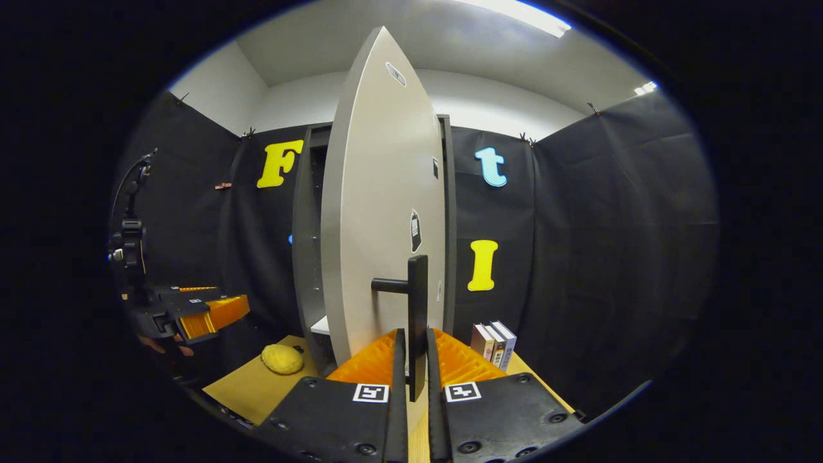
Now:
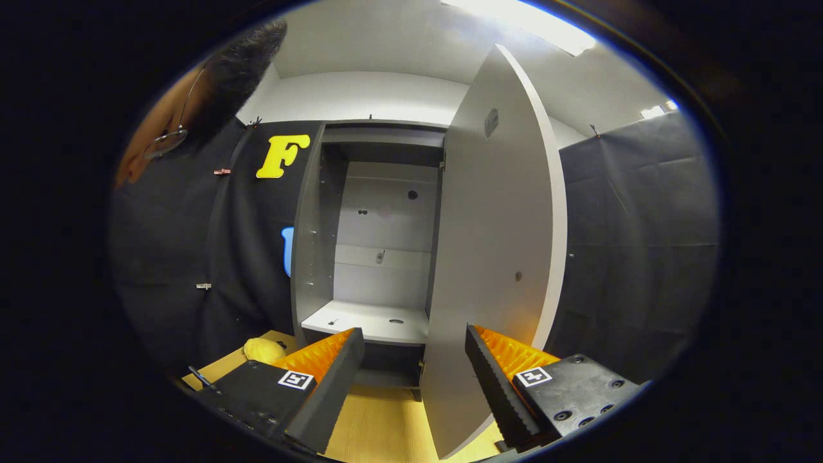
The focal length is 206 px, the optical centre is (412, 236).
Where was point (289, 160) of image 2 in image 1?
[287, 167]
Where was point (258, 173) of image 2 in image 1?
[259, 184]
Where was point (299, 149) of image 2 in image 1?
[296, 155]
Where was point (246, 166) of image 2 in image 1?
[246, 178]
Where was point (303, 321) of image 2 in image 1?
[312, 326]
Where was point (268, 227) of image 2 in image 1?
[276, 236]
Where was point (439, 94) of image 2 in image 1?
[430, 85]
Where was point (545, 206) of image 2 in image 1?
moved
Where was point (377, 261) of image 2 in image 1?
hidden
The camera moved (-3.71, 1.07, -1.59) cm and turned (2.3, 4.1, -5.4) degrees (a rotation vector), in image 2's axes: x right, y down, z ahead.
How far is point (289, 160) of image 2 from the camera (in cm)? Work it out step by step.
In image 1: (287, 167)
Lens distortion: too large to triangulate
Estimated depth ≈ 83.8 cm
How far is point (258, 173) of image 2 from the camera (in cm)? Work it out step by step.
In image 1: (259, 184)
Lens distortion: too large to triangulate
Estimated depth ≈ 79.1 cm
